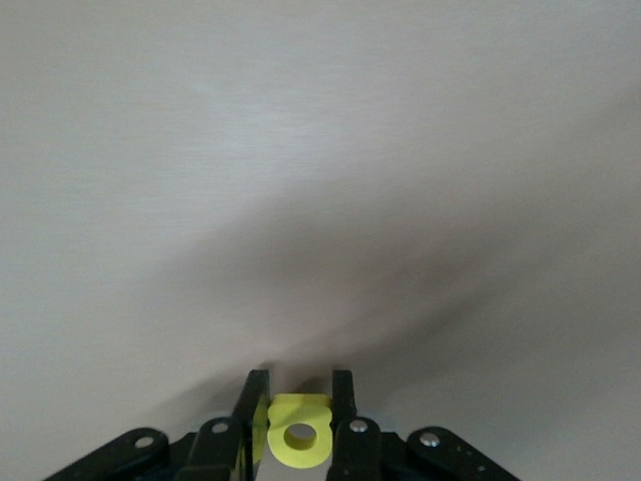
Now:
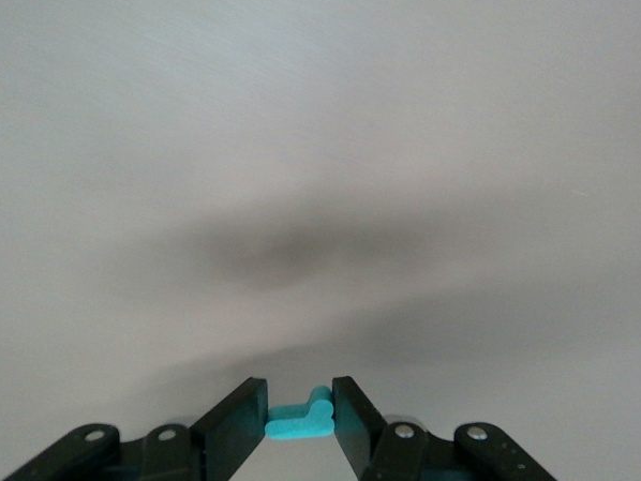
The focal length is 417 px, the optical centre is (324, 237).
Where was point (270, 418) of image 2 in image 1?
moved
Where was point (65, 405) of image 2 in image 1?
out of view
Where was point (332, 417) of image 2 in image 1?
moved
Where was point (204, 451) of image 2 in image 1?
on the gripper
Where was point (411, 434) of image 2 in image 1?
on the gripper
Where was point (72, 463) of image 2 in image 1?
on the gripper
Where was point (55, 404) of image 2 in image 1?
out of view
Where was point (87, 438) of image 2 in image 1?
on the gripper
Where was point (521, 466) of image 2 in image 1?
on the gripper
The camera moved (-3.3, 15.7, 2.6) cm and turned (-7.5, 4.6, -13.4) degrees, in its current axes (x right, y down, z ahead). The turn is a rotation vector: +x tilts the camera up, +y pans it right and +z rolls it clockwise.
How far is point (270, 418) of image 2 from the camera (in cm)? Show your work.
In image 1: it moved, so can't triangulate
Depth by eye ≈ 14.2 cm
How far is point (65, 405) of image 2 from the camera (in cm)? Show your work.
In image 1: out of view, so can't triangulate
Depth by eye ≈ 18.6 cm
